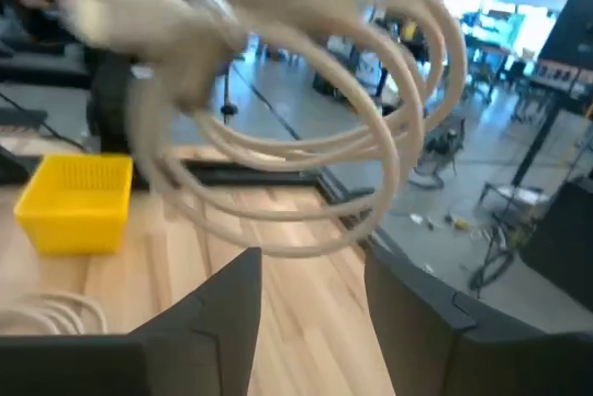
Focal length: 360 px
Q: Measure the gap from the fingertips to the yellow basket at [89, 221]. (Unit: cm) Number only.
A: 38.4
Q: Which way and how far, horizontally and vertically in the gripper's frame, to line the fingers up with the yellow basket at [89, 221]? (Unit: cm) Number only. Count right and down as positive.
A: -23.6, 11.2
